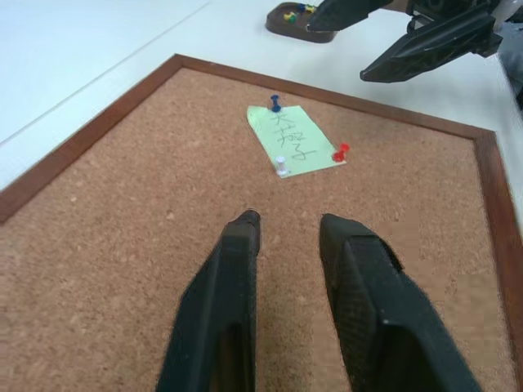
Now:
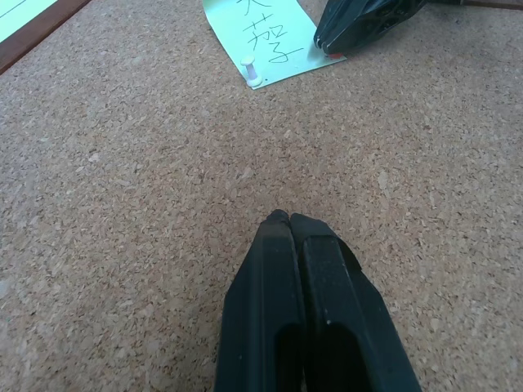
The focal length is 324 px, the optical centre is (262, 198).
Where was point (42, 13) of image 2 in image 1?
[123, 95]
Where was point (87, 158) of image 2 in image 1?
[166, 216]
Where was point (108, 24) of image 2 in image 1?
[172, 110]
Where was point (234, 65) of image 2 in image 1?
[268, 157]
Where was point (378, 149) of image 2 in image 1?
hidden
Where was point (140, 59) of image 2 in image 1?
[198, 142]
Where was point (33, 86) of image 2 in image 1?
[121, 155]
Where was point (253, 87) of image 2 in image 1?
[281, 176]
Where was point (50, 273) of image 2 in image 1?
[146, 295]
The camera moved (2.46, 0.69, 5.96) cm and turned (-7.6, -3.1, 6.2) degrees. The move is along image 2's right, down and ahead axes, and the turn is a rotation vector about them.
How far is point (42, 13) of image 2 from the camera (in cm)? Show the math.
Match in image 1: (123, 95)
Lens distortion: small
With the camera's turn undone = (123, 95) rotated by (7.6, 3.1, -6.2) degrees = (124, 64)
Disparity in x = 124 - 42 = 82 px
Pixels from centre = 124 - 262 = -138 px
Depth = (focal length * move right - pixels from centre * move ahead) / disparity = (324 * 2.46 - (-138) * 5.96) / 82 = (797.04 - (-822.48)) / 82 = 1619.52 / 82 = 19.8 cm
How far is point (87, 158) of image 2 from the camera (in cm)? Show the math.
Match in image 1: (166, 216)
Lens distortion: small
With the camera's turn undone = (166, 216) rotated by (7.6, 3.1, -6.2) degrees = (185, 182)
Disparity in x = 185 - 87 = 98 px
Pixels from centre = 185 - 262 = -77 px
Depth = (focal length * move right - pixels from centre * move ahead) / disparity = (324 * 2.46 - (-77) * 5.96) / 98 = (797.04 - (-458.92)) / 98 = 1255.96 / 98 = 12.8 cm
